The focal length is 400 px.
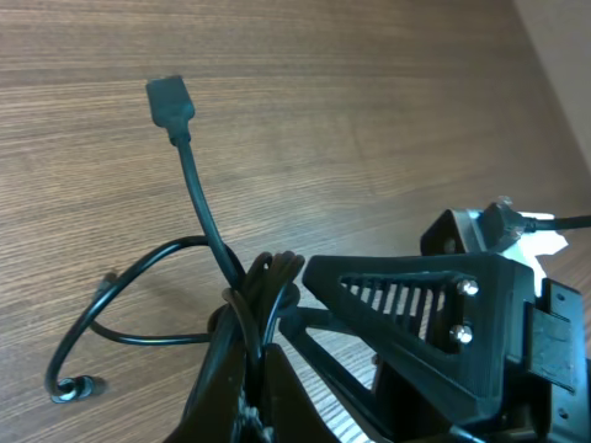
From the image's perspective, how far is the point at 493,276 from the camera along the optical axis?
15.9cm

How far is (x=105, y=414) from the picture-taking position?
0.25m

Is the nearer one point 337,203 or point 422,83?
point 337,203

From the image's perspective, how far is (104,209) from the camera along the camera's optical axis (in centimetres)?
28.1

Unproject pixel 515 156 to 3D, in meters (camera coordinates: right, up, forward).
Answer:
(0.306, 0.091, 0.587)

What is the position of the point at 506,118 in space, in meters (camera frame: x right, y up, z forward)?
(0.301, 0.148, 0.600)

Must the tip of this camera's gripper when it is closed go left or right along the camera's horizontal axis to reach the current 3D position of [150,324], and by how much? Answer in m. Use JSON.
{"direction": "left", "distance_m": 0.094}

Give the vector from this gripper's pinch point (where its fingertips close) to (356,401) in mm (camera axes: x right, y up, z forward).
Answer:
(39, -54, 102)

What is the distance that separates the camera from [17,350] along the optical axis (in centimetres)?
23.3

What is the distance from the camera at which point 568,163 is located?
0.66 metres

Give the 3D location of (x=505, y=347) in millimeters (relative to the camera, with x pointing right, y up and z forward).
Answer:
(72, -43, 143)

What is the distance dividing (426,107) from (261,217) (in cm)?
28.6

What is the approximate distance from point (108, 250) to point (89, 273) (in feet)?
0.07

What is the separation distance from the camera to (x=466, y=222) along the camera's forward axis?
0.23 m

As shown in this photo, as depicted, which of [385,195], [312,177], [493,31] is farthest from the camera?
[493,31]

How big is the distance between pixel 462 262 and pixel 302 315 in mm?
89

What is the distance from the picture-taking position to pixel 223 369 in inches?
2.96

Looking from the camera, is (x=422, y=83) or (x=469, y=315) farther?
(x=422, y=83)

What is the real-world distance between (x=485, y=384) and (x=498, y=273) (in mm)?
44

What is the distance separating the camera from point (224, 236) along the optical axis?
326 millimetres

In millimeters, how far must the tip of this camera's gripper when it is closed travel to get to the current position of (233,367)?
19

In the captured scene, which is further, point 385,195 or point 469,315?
point 385,195

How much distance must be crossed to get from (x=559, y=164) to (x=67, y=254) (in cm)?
68.6

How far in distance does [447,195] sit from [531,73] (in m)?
0.34

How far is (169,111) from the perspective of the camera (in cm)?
12.2

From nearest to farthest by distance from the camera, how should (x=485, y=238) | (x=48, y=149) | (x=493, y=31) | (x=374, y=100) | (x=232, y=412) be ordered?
(x=232, y=412) → (x=485, y=238) → (x=48, y=149) → (x=374, y=100) → (x=493, y=31)

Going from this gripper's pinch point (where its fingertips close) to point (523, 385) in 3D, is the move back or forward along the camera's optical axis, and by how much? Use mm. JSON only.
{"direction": "forward", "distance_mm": 51}
